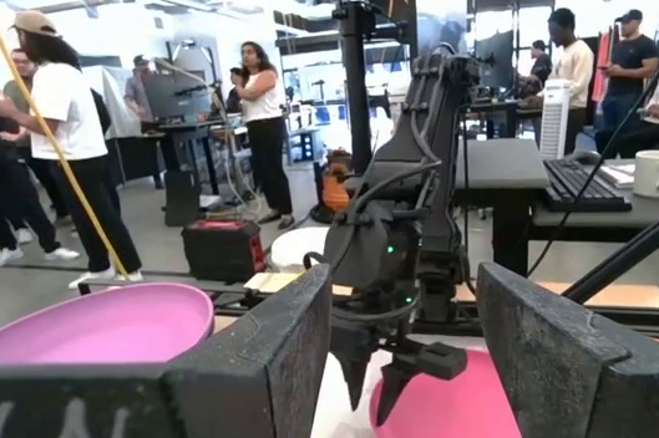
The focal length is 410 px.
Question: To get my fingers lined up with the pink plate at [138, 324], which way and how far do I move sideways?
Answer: Left: 23.4 cm.

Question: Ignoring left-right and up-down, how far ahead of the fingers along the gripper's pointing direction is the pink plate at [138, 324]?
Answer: 23.2 cm.

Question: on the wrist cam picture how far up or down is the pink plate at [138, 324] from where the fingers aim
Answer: Down: 17.4 cm.

